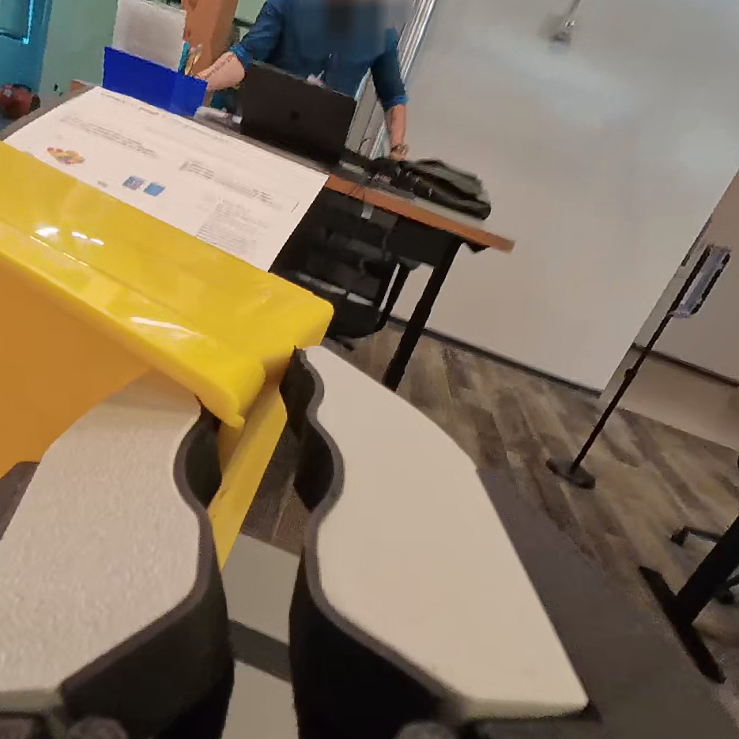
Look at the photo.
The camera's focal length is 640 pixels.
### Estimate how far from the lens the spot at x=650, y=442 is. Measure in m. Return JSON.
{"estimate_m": 4.54}

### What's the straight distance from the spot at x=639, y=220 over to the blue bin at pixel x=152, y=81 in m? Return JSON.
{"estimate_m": 3.82}

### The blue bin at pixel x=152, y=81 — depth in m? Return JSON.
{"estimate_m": 1.59}

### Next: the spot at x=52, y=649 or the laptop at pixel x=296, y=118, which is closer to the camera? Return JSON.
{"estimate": "spot at x=52, y=649"}

